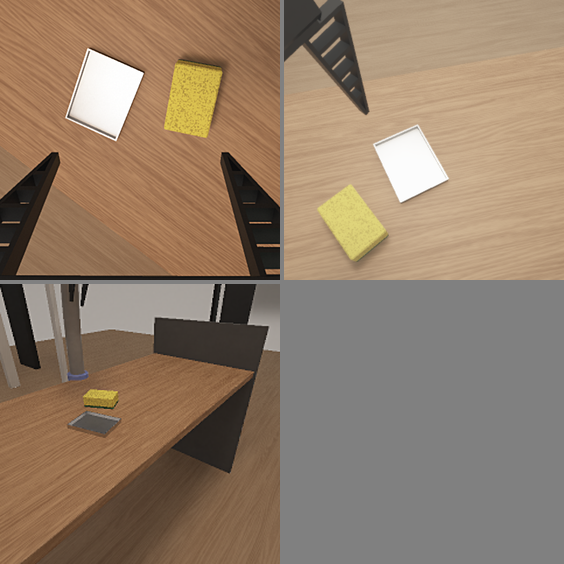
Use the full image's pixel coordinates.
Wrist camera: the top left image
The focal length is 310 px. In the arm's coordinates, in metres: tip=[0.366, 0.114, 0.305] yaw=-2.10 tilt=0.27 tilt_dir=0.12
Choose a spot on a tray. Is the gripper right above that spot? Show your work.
Tray: pixel (103, 94)
Spot straight below the gripper: (180, 74)
Error right in the image ~ -0.125 m
Error up in the image ~ -0.040 m
Image right, in the arm's axes = (cos(yaw), sin(yaw)) = (cos(-2.10), sin(-2.10)) = (-0.505, -0.863)
Image up, in the arm's axes = (-sin(yaw), cos(yaw)) = (0.863, -0.505)
Move = error right * image right + error up * image up = -0.125 * (-0.505, -0.863) + (-0.040) * (0.863, -0.505) = (0.029, 0.128) m
Goal = tip + move = (0.366, 0.114) + (0.029, 0.128) = (0.395, 0.242) m
Distance to move = sqrt(0.029**2 + 0.128**2) = 0.131 m
Lined up (within 0.02 m)? 0.131 >= 0.02, so no
